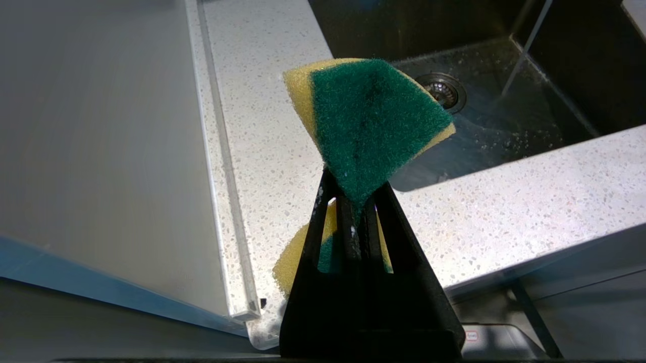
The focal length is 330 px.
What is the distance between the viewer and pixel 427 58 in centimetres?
71.1

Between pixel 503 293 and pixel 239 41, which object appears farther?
pixel 503 293

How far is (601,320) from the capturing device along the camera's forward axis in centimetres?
74.5

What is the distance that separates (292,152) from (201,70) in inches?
5.74

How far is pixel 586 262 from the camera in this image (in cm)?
74.1

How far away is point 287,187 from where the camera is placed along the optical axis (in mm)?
338

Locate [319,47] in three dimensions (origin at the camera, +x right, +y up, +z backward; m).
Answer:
(-0.004, 0.189, -0.442)

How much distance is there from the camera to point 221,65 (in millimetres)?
426

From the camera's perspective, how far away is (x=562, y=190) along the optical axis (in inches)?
12.68

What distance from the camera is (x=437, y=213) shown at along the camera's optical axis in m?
0.30

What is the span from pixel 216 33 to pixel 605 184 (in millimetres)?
500

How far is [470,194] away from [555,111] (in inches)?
18.99

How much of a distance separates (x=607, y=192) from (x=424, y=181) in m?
0.27

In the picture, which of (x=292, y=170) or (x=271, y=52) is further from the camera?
(x=271, y=52)

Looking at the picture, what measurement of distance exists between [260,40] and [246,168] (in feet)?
0.69

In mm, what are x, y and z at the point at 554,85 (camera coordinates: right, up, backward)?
(475, 208, -666)

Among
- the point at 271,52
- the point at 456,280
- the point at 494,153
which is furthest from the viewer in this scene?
the point at 494,153

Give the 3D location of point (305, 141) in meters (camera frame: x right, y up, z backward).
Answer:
(-0.019, 0.050, -0.366)

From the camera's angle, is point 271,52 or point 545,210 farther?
point 271,52

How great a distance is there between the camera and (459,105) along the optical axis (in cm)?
64.9

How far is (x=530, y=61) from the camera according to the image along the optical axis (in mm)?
699

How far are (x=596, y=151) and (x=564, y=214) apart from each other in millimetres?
95

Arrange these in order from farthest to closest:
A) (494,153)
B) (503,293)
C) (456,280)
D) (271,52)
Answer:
(503,293)
(494,153)
(271,52)
(456,280)
